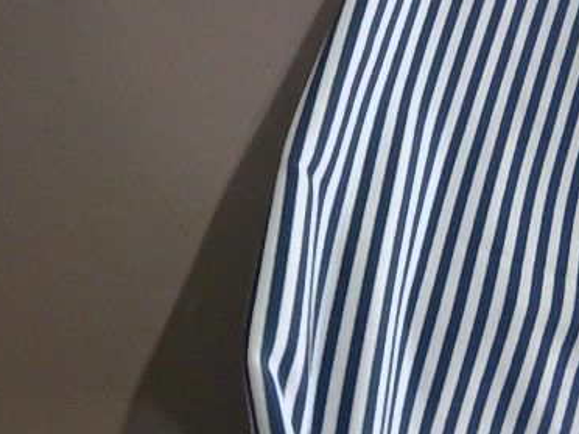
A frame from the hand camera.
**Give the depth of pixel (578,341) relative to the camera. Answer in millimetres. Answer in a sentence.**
Relative to the camera, pixel (578,341) sits at a depth of 221 millimetres.

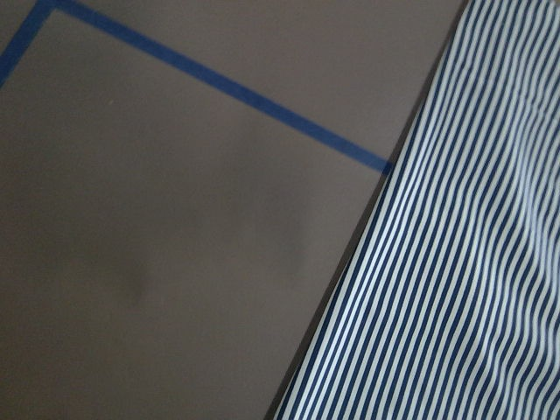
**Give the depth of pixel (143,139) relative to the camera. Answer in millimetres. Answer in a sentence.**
Relative to the camera, pixel (143,139) sits at a depth of 239 millimetres.

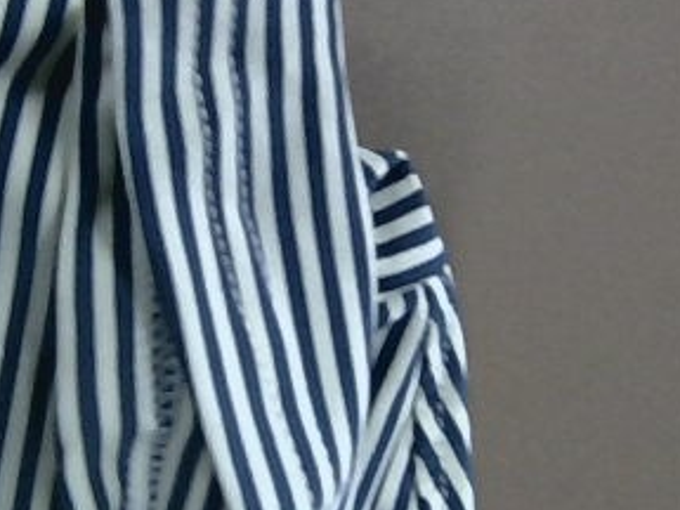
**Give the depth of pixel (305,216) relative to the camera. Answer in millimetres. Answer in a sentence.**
Relative to the camera, pixel (305,216) sits at a depth of 183 millimetres.

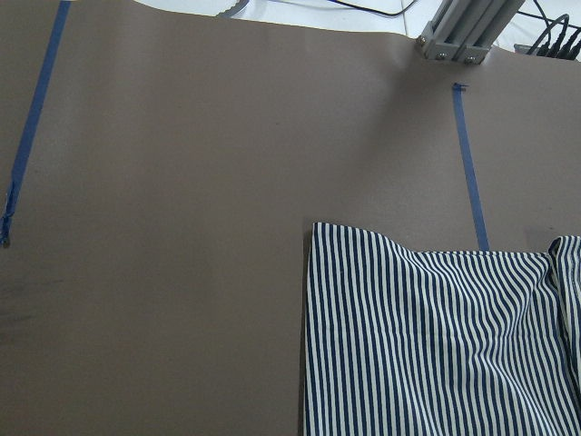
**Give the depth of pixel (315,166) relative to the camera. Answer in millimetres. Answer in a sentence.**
Relative to the camera, pixel (315,166) sits at a depth of 384 millimetres.

